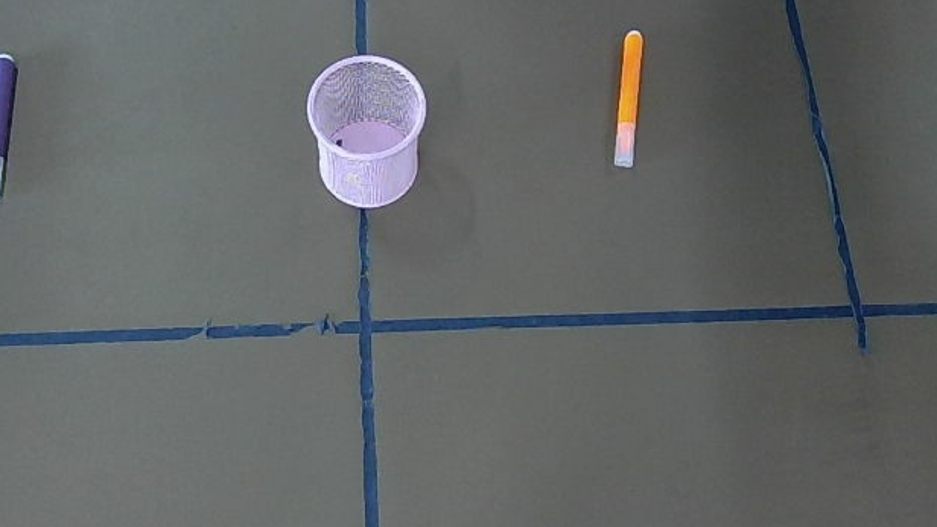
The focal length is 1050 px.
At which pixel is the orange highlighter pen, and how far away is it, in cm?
(630, 99), 92.1 cm
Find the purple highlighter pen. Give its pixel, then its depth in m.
(3, 83), 0.901 m
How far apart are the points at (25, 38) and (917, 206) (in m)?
0.789
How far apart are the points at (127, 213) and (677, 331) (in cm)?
46.1
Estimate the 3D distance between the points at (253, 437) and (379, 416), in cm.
9.7
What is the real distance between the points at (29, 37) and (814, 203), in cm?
69.7
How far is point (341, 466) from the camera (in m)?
0.788
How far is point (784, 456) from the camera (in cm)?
80.9
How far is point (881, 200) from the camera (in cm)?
89.9
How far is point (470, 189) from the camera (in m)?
0.886
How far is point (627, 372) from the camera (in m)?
0.828
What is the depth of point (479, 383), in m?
0.816
